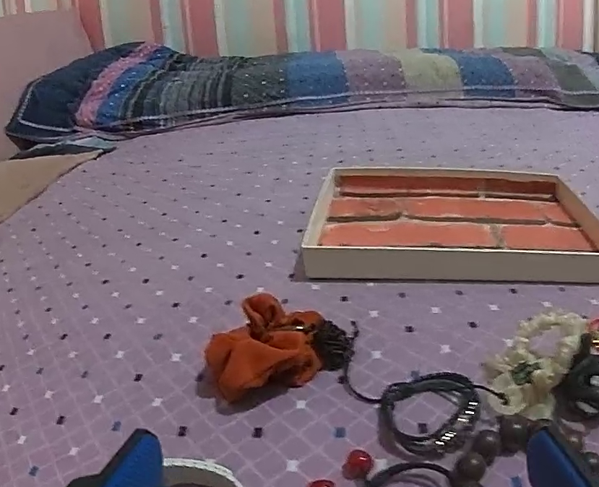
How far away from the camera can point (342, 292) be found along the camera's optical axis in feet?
1.351

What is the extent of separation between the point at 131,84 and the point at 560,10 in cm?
176.3

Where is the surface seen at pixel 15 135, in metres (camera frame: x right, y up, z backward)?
(-0.947, 0.385, -1.236)

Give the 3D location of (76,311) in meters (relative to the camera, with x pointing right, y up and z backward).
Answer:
(-0.238, -0.065, -0.426)

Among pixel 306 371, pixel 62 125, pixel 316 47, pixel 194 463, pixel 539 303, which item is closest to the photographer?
pixel 194 463

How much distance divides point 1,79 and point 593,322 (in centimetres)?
170.5

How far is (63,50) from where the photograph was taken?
1565 mm

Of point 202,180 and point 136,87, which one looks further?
point 136,87

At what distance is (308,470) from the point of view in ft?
0.790

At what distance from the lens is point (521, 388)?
257mm

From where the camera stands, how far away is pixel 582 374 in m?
0.237

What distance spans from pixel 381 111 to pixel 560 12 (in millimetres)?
1202

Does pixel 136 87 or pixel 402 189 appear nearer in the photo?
pixel 402 189

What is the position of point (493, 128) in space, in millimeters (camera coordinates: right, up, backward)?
(445, 280, -952)

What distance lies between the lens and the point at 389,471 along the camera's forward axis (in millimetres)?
222

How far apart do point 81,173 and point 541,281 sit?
0.961 m

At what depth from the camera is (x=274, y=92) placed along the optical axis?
3.991ft

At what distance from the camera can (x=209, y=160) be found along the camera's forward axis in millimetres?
888

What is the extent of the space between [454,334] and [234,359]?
17.5cm

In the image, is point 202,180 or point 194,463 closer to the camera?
point 194,463

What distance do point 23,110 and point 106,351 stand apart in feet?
4.253

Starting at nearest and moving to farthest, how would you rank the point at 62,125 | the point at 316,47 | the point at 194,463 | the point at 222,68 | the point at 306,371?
the point at 194,463 → the point at 306,371 → the point at 62,125 → the point at 222,68 → the point at 316,47

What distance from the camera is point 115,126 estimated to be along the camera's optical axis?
126.6 centimetres
